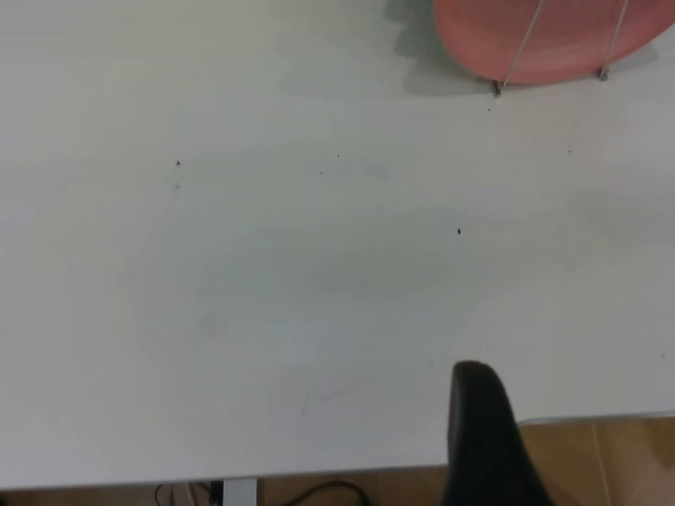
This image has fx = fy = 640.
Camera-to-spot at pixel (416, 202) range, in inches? 18.5
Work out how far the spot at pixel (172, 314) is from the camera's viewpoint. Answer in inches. 17.6
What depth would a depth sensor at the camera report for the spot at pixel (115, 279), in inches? 18.0
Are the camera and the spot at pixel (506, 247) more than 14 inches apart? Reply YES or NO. YES
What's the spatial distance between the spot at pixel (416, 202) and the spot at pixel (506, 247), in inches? 2.8
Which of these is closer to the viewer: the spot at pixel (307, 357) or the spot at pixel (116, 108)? spot at pixel (307, 357)
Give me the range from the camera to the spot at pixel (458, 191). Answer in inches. 18.6
